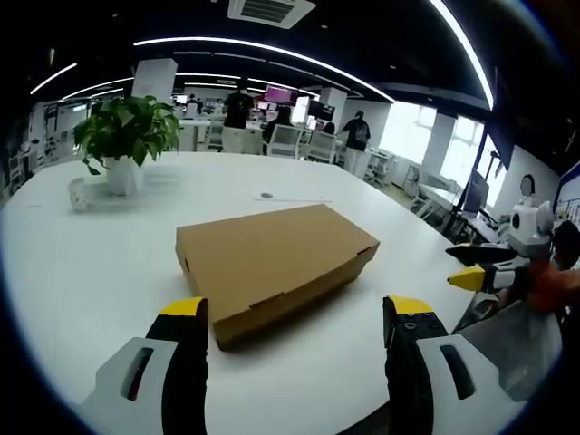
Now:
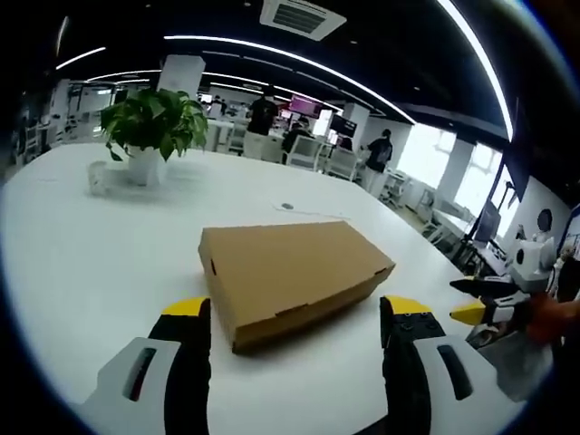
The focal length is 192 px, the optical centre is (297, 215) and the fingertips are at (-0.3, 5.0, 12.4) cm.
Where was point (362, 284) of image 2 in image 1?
[345, 265]
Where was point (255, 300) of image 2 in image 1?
[229, 294]
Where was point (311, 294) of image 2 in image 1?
[289, 283]
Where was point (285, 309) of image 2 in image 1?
[259, 300]
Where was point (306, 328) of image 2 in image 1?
[290, 318]
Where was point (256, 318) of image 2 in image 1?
[230, 312]
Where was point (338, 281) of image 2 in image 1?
[317, 266]
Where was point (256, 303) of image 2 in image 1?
[229, 296]
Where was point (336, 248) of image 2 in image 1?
[314, 232]
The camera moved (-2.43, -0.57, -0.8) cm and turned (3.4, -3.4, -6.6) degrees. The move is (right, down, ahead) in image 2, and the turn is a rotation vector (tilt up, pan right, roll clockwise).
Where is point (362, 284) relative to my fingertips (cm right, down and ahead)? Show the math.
Same point in image 1: (345, 265)
Lens distortion: too large to triangulate
Depth: about 25.8 cm
Right of the camera: about 9.7 cm
Down from the camera: about 10.0 cm
From the fingertips = (right, down, depth) - fingertips = (9.7, 10.0, 25.8) - (-0.3, 5.0, 12.4) = (10.0, 5.0, 13.4) cm
Between the fingers? no
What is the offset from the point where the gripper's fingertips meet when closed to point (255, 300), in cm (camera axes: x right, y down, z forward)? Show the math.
Same point in image 1: (229, 294)
Lens distortion: too large to triangulate
Depth: about 17.6 cm
Right of the camera: about -4.2 cm
Down from the camera: about 8.5 cm
From the fingertips = (right, down, depth) - fingertips = (-4.2, 8.5, 17.6) - (-0.3, 5.0, 12.4) = (-3.9, 3.5, 5.2) cm
Between the fingers? no
